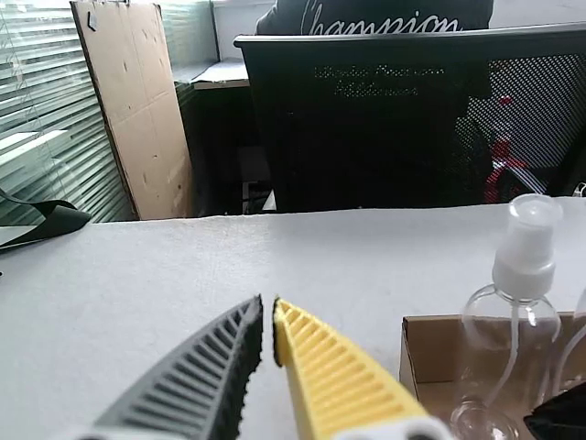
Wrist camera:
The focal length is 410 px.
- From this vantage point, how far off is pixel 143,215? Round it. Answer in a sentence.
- It's about 1.3 m away.
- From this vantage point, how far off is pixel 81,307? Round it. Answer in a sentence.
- It's about 0.4 m away.
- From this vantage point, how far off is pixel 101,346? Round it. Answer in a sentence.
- It's about 0.4 m away.
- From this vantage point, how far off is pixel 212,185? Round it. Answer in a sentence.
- It's about 2.0 m away.
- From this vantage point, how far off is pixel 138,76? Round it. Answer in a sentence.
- It's about 1.3 m away.
